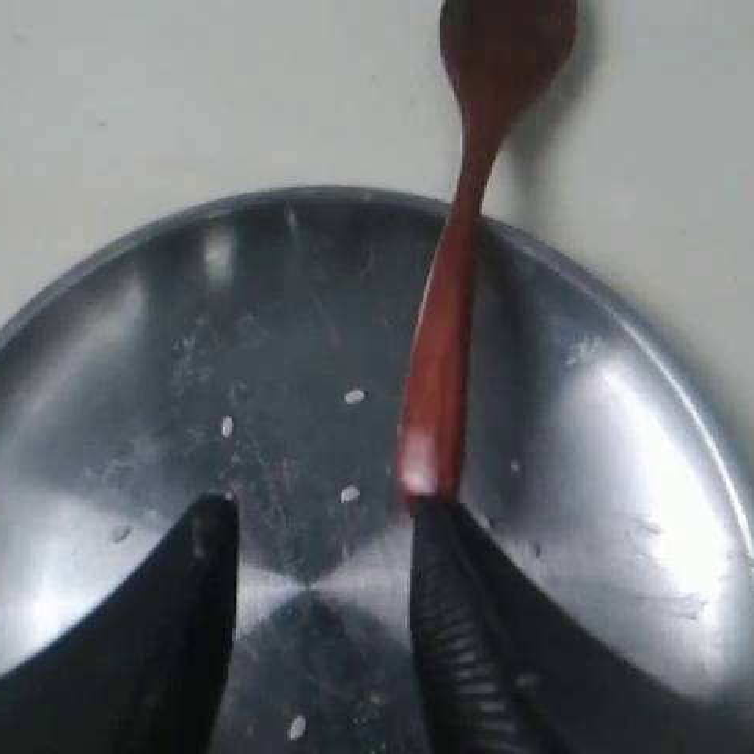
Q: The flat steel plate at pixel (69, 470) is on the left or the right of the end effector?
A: left
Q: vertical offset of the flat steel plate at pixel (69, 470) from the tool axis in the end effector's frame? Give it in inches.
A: down by 0.9
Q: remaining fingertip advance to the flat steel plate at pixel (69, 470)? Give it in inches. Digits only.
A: 2.6
